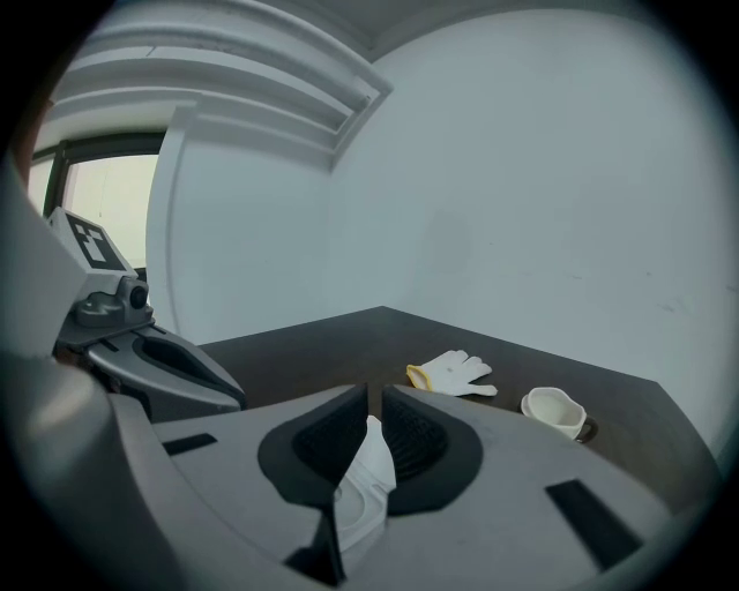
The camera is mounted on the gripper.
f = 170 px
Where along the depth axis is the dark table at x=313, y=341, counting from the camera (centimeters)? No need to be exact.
48

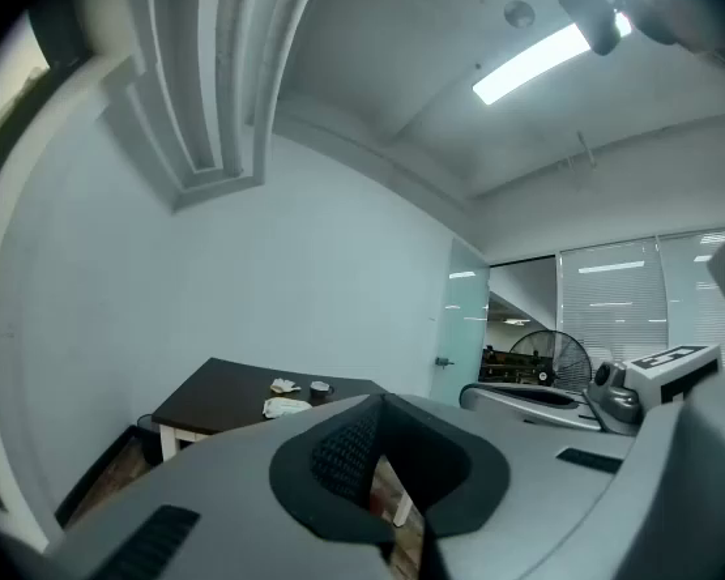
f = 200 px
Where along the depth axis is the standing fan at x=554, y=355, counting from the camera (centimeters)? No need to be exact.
146

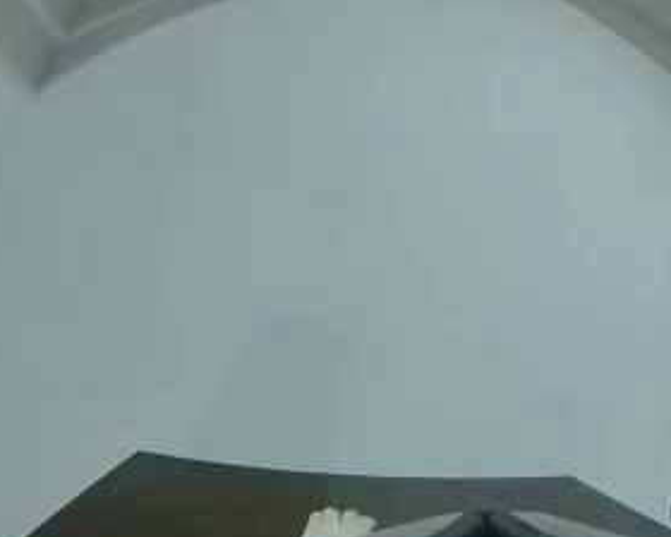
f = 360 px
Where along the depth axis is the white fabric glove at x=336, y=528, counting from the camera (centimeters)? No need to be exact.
57

